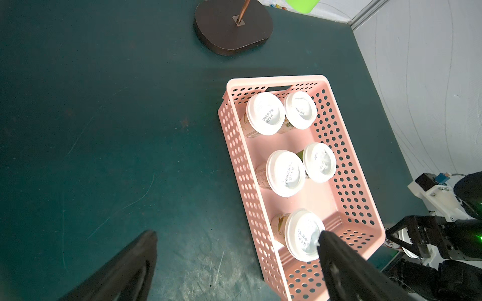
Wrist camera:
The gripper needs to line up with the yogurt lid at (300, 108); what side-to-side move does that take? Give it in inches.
right by 4.7
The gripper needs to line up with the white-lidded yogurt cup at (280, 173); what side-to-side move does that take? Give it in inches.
right by 2.7
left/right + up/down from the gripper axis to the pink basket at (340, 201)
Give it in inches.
right by 9.4; down by 7.8
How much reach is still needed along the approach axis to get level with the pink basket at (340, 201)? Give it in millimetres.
233
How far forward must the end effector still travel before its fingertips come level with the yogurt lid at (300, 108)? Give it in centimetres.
26.0
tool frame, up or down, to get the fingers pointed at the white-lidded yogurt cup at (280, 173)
down
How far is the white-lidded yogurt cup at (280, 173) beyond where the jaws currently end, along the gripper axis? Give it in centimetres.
16.4
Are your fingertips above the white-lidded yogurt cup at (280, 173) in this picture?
no
